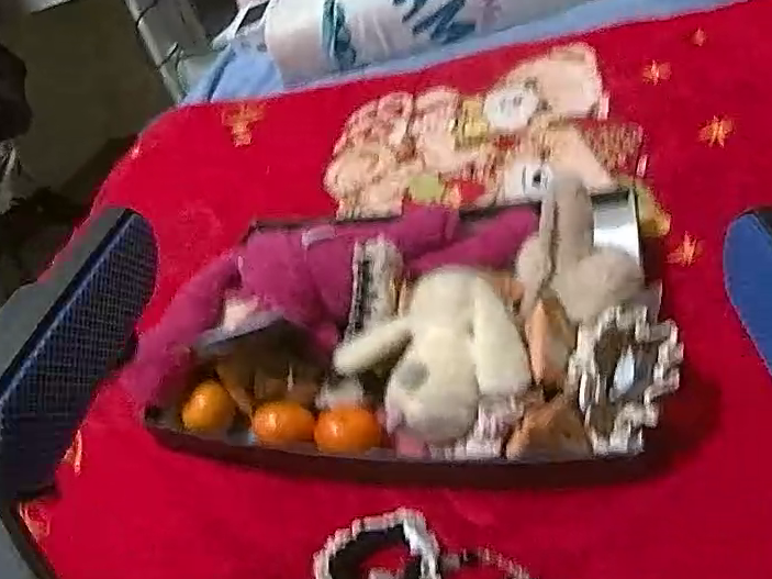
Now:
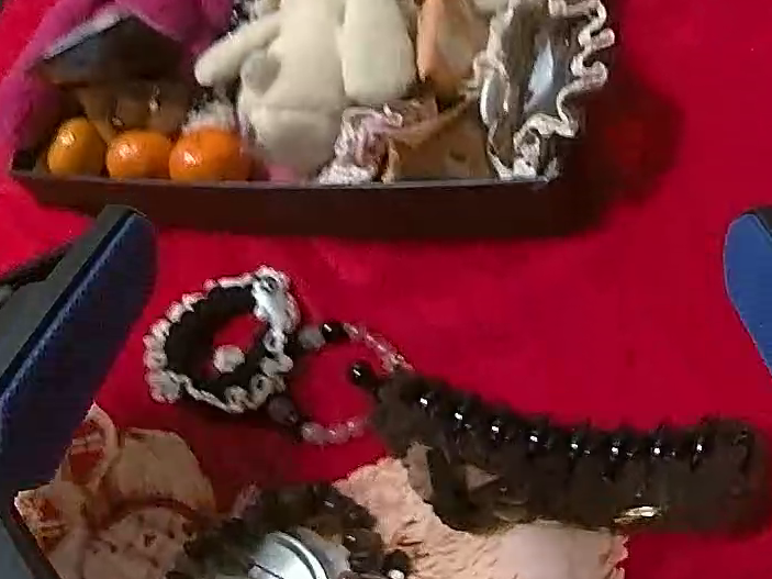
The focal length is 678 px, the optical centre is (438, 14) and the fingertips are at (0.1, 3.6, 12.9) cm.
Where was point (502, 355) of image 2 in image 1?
[608, 566]
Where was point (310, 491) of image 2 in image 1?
out of view
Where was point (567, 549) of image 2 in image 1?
out of view
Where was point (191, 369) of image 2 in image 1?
out of view
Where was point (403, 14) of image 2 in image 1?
[516, 327]
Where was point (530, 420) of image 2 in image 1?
out of view
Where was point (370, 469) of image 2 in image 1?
out of view
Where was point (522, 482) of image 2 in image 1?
out of view
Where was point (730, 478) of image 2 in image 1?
out of view
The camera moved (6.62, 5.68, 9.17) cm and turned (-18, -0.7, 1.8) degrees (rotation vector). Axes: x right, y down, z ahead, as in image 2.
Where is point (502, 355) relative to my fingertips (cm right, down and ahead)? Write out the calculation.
In image 1: (608, 566)
Lens distortion: too large to triangulate
Estimated depth ≈ 20.8 cm
Right of the camera ≈ 2.1 cm
Down from the camera ≈ 11.6 cm
From the fingertips = (right, down, depth) − fingertips = (2.1, 11.6, 20.8) − (0.1, 3.6, 12.9) = (2.0, 8.0, 7.9) cm
Between the fingers? no
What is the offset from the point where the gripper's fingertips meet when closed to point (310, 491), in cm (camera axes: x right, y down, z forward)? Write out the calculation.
In image 1: out of view, so can't triangulate
Estimated depth ≈ 17.9 cm
Right of the camera ≈ -4.2 cm
Down from the camera ≈ 15.7 cm
From the fingertips = (right, down, depth) − fingertips = (-4.2, 15.7, 17.9) − (0.1, 3.6, 12.9) = (-4.3, 12.1, 5.0) cm
Between the fingers? no
